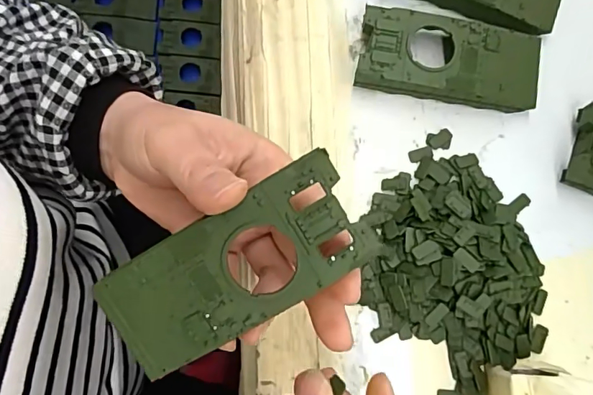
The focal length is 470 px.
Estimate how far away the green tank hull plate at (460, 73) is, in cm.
27.7
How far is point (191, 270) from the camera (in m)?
0.17
